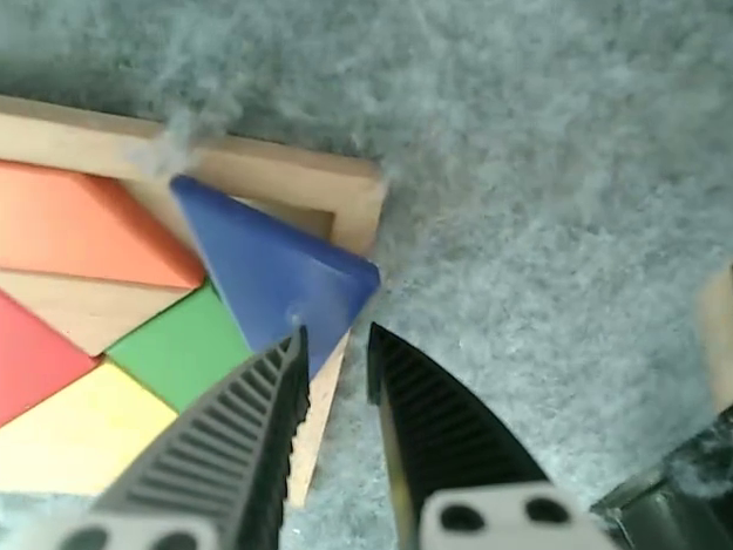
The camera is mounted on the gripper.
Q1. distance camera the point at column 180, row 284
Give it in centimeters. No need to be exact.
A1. 12

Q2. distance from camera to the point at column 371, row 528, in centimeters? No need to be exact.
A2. 19

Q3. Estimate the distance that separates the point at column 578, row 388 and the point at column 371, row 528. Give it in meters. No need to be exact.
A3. 0.09

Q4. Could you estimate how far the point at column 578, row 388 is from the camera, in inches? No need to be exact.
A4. 6

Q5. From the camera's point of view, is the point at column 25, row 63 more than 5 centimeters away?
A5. yes

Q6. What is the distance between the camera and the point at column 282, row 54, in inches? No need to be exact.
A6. 4

